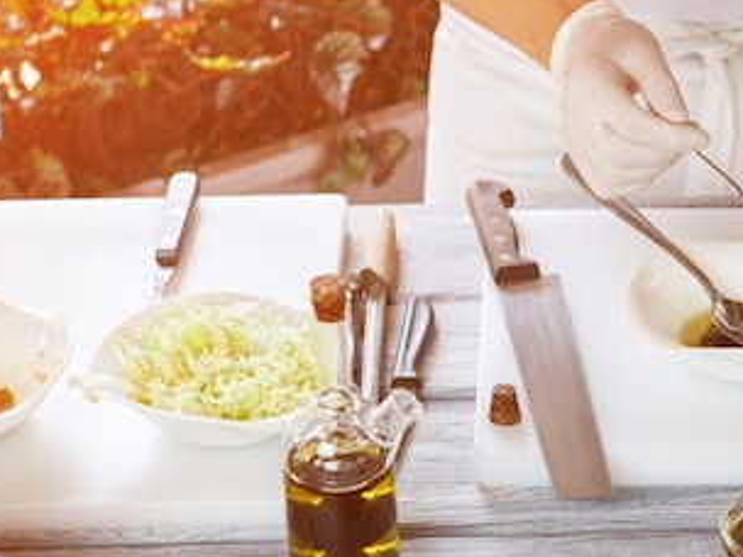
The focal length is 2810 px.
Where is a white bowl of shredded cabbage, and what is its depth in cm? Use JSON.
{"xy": [213, 367], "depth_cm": 188.0}
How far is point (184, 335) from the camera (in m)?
1.900
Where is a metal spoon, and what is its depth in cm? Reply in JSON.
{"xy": [724, 306], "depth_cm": 197.9}
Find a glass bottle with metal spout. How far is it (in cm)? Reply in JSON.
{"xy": [345, 504], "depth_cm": 171.2}
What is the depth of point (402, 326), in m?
2.010
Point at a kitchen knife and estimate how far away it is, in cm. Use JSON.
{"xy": [543, 350], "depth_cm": 196.6}
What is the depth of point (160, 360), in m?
1.888
